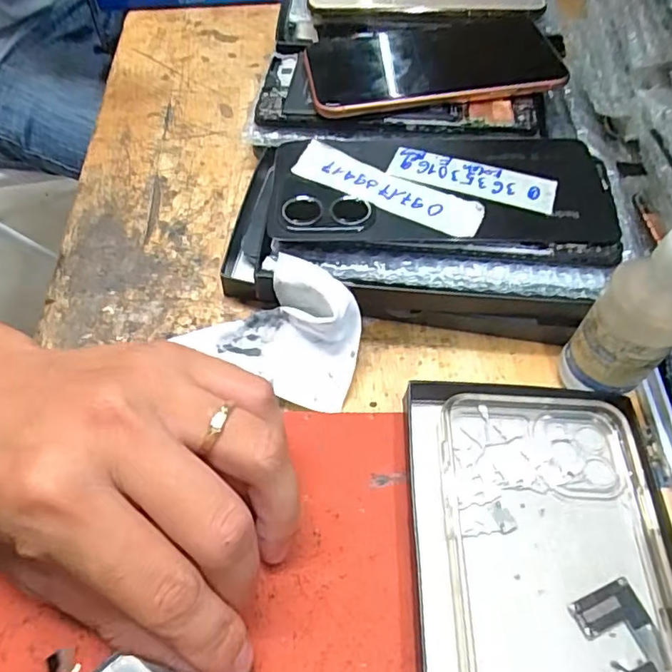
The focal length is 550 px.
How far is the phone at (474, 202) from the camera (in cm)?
26.6
